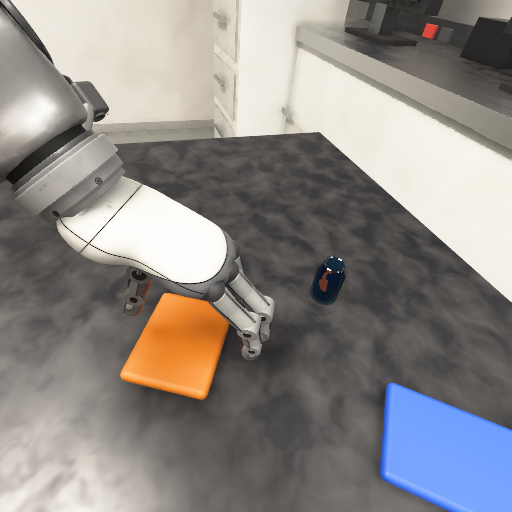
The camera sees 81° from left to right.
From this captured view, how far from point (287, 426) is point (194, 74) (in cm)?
284.4

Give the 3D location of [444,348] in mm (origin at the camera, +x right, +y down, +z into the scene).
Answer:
(227, 112, 357)

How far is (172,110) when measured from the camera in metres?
2.64

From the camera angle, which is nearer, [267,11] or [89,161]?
[89,161]

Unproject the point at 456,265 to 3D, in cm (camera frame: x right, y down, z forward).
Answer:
(31.5, 1.5, 46.5)

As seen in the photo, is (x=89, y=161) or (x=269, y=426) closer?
(x=89, y=161)

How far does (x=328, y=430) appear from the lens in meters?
0.28

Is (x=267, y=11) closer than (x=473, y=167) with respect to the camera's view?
No

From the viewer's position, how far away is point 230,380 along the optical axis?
0.31 meters

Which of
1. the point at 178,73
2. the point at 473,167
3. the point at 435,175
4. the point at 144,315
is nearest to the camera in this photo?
the point at 144,315

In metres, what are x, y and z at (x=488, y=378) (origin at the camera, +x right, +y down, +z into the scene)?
(0.263, 0.138, 0.334)

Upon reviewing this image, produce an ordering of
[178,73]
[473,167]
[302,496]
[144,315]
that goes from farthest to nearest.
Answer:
[178,73] > [473,167] > [144,315] > [302,496]

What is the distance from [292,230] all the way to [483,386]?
31.4cm

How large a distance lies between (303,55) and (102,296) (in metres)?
1.76

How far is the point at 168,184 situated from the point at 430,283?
1.546 feet

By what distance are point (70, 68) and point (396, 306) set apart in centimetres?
281.0

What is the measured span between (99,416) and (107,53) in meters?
2.74

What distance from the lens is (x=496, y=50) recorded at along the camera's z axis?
1.18m

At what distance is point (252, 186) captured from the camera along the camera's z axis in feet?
1.89

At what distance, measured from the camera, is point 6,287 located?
0.36 metres

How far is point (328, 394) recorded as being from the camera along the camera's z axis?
306 millimetres

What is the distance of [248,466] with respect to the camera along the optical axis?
0.843ft

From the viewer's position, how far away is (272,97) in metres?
1.80
